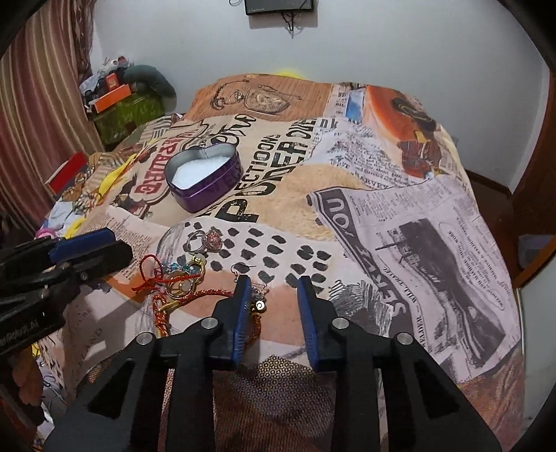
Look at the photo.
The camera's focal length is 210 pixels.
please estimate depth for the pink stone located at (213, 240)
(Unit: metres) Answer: 0.170
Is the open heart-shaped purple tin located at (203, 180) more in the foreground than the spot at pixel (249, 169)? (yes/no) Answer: Yes.
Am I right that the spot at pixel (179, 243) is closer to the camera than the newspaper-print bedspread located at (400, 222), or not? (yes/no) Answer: Yes.
